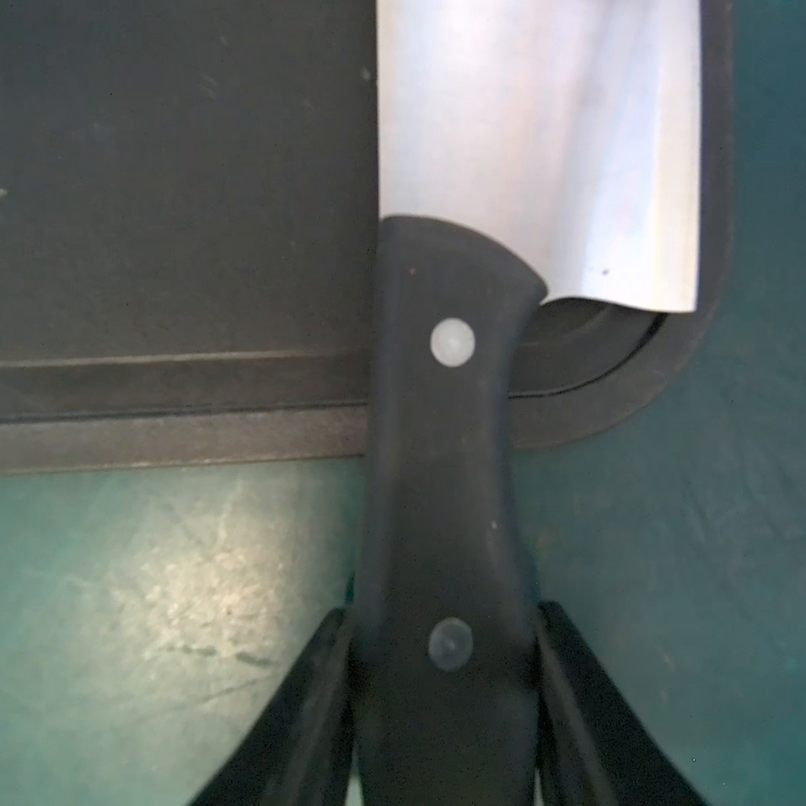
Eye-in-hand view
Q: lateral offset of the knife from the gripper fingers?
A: right: 2.2 cm
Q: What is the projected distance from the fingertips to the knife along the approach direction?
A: 4.4 cm
